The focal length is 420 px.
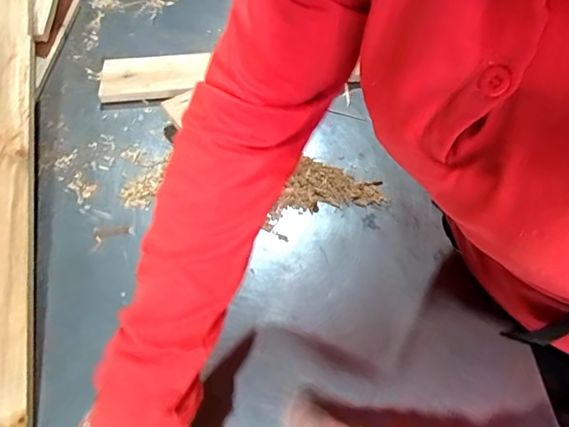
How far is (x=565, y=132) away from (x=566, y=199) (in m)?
0.03

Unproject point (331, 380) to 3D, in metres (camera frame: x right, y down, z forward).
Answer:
(0.044, 0.154, 0.395)

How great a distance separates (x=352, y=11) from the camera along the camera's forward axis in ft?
0.79

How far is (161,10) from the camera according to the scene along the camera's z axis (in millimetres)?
760

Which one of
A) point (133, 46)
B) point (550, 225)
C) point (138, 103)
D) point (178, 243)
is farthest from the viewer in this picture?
point (133, 46)

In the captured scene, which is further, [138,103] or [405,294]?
[138,103]

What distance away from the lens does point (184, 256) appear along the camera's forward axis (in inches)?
11.08

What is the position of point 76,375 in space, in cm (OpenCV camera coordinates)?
(-19.9, 15.4, 40.8)

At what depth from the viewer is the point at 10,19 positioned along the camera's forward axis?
0.61 meters

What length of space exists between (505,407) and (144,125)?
539mm

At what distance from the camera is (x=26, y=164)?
0.49m

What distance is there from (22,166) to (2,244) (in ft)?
0.32

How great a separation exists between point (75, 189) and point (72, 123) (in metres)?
0.12

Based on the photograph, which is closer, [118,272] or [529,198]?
[529,198]

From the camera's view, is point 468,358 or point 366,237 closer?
point 468,358

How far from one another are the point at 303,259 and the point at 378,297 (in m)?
0.09

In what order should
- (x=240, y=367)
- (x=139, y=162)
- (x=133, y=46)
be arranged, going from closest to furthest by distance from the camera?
1. (x=240, y=367)
2. (x=139, y=162)
3. (x=133, y=46)

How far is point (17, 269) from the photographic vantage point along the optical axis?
0.43 metres

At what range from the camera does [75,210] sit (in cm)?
50.3

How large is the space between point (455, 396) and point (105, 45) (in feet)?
2.32

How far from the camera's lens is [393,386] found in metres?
0.40

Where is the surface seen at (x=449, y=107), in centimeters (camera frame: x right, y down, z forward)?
(7.8, -5.0, 19.9)

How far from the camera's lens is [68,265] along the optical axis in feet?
1.50
